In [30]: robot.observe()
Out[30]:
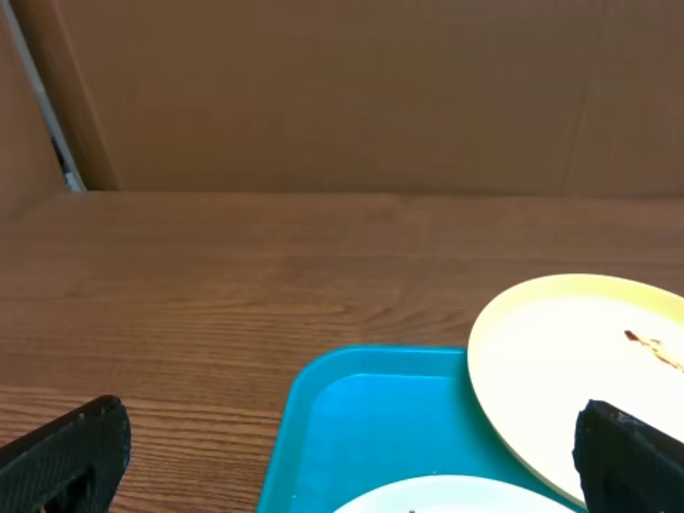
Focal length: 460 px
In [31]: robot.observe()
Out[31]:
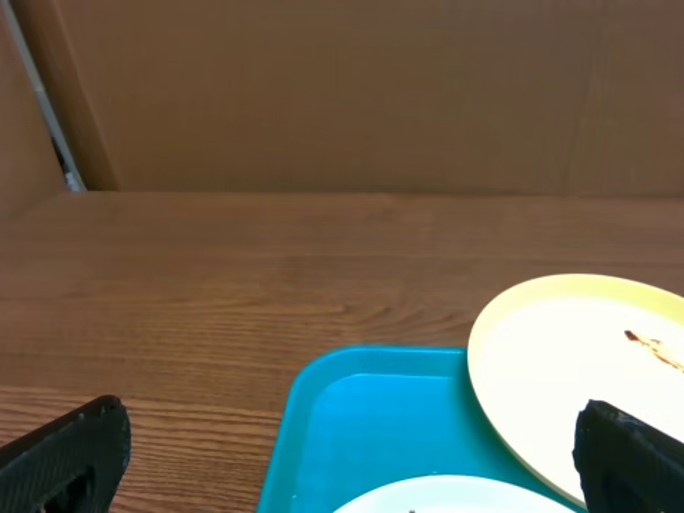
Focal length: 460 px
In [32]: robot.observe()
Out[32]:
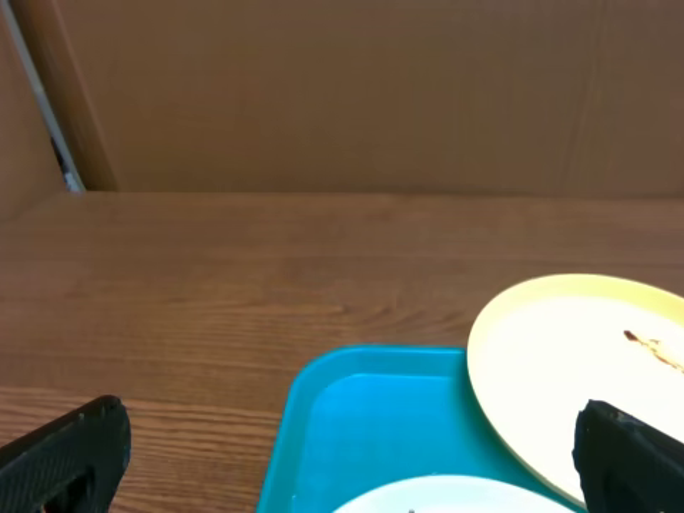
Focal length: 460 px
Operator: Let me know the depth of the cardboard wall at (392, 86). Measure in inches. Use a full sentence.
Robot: The cardboard wall at (392, 86) lies at roughly 21.2 inches from the camera.
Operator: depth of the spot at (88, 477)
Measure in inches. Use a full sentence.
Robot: In camera coordinates, the spot at (88, 477) has a depth of 3.3 inches.
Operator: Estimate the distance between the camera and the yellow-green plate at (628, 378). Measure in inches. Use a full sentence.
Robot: Relative to the camera, the yellow-green plate at (628, 378) sits at a depth of 11.5 inches.
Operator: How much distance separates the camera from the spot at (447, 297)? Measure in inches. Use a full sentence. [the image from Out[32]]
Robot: The distance between the lens and the spot at (447, 297) is 15.7 inches.
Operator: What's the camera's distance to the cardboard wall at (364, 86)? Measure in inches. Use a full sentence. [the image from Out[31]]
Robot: Measured from the camera, the cardboard wall at (364, 86) is 21.5 inches away.
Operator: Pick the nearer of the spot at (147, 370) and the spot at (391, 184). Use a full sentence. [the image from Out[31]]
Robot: Of the spot at (147, 370) and the spot at (391, 184), the one in front from the camera's view is the spot at (147, 370).
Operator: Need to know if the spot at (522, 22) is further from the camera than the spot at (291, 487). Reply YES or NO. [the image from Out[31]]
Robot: YES
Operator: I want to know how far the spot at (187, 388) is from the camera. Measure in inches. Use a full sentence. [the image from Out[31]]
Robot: Along the camera's viewing axis, the spot at (187, 388) is 12.8 inches out.
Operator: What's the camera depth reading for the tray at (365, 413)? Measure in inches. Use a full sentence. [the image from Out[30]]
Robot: In camera coordinates, the tray at (365, 413) has a depth of 11.5 inches.
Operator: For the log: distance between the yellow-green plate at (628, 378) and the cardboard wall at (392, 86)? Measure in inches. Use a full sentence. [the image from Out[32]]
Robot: Taking depth into account, the yellow-green plate at (628, 378) and the cardboard wall at (392, 86) are 15.5 inches apart.
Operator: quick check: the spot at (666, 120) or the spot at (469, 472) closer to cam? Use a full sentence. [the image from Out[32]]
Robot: Between the spot at (666, 120) and the spot at (469, 472), the one that comes first in depth is the spot at (469, 472).
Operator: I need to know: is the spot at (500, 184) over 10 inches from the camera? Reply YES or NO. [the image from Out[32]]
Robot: YES
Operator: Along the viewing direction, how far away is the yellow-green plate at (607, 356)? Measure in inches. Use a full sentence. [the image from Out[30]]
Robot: Seen from the camera, the yellow-green plate at (607, 356) lies at a depth of 12.0 inches.
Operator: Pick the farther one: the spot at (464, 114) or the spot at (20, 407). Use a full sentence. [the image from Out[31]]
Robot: Ranking the spot at (464, 114) and the spot at (20, 407) by depth, the farther comes out as the spot at (464, 114).
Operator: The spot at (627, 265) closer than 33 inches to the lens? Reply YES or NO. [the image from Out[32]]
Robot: YES
